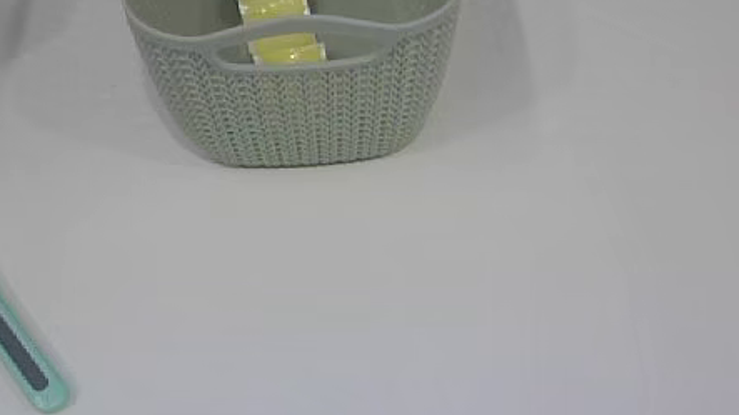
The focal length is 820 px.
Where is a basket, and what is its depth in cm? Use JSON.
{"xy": [382, 5], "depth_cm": 49.0}
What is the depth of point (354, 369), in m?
0.358
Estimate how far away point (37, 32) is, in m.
0.475
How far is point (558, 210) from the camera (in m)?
0.406
